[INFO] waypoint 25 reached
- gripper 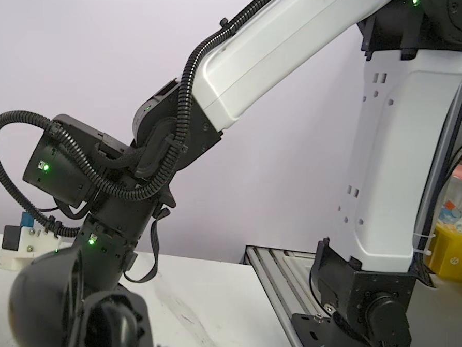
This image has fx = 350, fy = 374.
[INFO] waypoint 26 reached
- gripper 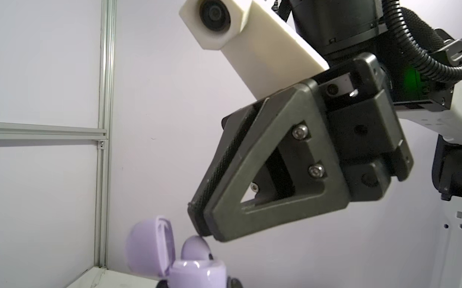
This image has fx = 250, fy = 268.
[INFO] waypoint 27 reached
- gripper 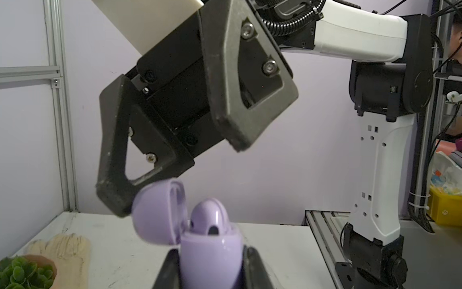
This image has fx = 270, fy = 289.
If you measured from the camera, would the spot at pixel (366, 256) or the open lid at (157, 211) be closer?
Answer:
the open lid at (157, 211)
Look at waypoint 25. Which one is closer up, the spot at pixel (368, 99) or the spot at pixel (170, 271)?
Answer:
the spot at pixel (368, 99)
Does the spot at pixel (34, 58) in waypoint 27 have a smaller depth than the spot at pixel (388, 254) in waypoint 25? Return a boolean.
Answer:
false
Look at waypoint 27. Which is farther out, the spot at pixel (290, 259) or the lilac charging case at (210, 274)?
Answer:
the spot at pixel (290, 259)
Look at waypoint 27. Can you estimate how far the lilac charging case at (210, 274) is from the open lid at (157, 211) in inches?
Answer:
around 1.0 inches
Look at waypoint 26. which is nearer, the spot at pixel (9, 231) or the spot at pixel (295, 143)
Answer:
the spot at pixel (295, 143)
